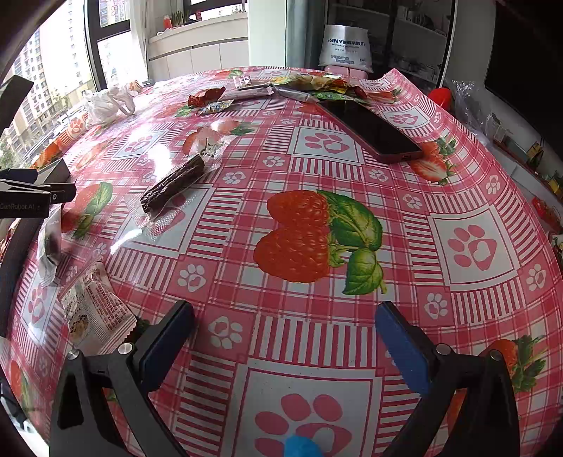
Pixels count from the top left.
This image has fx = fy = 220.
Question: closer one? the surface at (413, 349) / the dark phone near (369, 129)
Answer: The surface at (413, 349) is closer to the camera.

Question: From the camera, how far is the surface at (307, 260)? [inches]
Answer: Close to 5.1 inches.

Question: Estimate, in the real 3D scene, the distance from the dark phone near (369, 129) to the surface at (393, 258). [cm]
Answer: Around 17.0 centimeters, point to point.

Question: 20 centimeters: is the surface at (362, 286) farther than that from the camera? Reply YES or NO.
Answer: NO

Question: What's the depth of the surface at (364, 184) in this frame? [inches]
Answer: Roughly 6.7 inches from the viewpoint.

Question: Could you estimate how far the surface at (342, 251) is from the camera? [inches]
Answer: 5.2 inches from the camera.

